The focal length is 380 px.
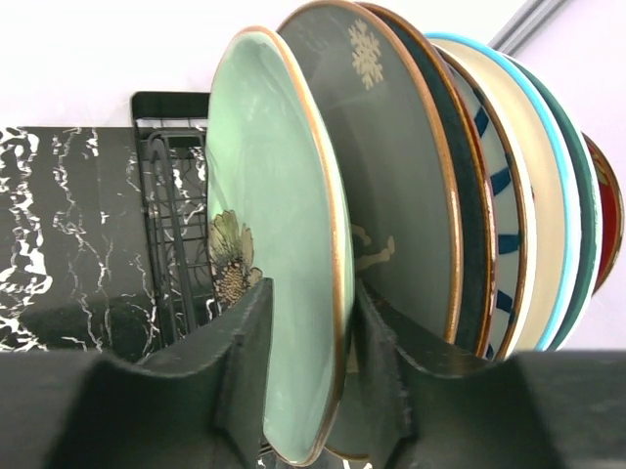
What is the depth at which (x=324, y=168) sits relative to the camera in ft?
0.391

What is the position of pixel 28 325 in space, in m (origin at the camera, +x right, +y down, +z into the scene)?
(-0.297, 0.090, 0.391)

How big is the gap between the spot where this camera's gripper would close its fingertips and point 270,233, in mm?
47

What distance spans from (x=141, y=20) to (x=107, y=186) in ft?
0.657

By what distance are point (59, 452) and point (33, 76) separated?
507 millimetres

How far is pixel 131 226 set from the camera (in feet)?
1.529

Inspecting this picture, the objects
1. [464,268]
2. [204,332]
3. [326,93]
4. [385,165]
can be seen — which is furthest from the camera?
[326,93]

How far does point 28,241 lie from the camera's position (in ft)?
1.378

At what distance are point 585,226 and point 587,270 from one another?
1.8cm

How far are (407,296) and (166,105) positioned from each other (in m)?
0.462

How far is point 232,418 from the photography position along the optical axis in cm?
7.6

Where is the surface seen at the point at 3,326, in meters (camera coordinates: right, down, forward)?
(-0.317, 0.089, 0.383)

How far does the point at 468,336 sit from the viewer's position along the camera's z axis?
0.118 metres

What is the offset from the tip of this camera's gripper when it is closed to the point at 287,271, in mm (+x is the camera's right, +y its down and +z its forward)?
(-11, -5, 20)

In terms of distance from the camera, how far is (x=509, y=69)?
0.154 m

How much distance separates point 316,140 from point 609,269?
0.214 metres

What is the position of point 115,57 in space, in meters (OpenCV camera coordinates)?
(-0.218, -0.197, 0.410)

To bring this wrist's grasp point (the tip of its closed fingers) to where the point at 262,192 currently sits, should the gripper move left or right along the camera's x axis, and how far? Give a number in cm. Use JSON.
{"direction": "left", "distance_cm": 2.5}

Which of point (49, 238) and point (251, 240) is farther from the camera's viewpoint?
point (49, 238)

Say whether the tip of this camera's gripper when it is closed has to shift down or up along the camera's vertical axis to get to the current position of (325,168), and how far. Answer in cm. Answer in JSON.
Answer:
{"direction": "up", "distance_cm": 4.1}

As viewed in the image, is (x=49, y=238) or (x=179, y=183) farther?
(x=179, y=183)

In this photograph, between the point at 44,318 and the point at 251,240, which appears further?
the point at 44,318

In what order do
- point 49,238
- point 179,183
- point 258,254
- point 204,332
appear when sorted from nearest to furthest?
point 204,332, point 258,254, point 49,238, point 179,183

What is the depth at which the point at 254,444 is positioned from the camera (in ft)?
0.340

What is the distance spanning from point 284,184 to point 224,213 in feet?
0.311

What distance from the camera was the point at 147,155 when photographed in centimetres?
50.5

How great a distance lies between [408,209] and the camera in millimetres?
129
